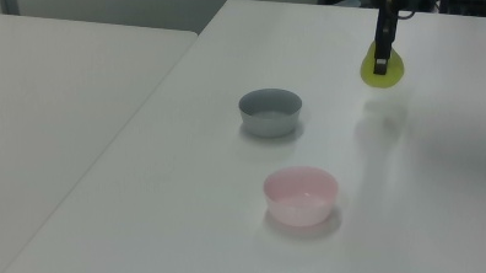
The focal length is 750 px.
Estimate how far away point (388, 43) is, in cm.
129.3
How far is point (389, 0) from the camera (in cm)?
127.3
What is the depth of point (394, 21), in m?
1.315
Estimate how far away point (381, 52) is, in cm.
132.5
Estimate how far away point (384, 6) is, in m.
1.283
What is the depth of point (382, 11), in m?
1.290
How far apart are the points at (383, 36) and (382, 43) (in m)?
0.016
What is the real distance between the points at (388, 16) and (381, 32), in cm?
3.4
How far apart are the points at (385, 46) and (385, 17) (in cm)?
4.8
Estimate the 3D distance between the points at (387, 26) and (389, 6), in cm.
3.3
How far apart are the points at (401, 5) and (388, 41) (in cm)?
6.3
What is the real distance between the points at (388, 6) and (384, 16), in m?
0.019
